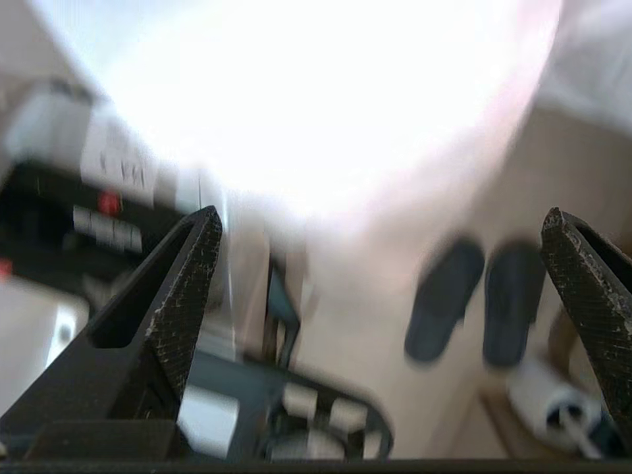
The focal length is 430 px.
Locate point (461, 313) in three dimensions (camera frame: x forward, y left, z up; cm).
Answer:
(87.8, -30.9, -16.1)

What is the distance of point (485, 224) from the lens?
83.8 centimetres

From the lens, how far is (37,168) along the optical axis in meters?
0.61

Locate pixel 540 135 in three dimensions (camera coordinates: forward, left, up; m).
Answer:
(0.779, -0.428, 0.193)

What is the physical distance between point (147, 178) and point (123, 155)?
0.146 feet

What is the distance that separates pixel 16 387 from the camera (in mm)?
375

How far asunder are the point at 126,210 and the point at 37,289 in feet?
0.65

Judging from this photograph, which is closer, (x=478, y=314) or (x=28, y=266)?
(x=28, y=266)

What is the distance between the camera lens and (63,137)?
0.61 meters

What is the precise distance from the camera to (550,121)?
768 mm

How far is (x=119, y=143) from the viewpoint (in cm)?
60.1

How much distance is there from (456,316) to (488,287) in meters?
0.09

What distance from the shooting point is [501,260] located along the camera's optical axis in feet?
2.76

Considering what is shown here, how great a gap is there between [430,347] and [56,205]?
0.71m

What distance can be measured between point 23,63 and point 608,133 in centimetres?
108.7

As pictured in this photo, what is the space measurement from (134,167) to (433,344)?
2.149ft

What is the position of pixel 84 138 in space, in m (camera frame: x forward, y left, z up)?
(0.606, 0.314, 0.134)

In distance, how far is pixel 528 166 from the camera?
0.80m

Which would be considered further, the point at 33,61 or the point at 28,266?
the point at 33,61

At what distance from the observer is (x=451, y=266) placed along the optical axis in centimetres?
85.4
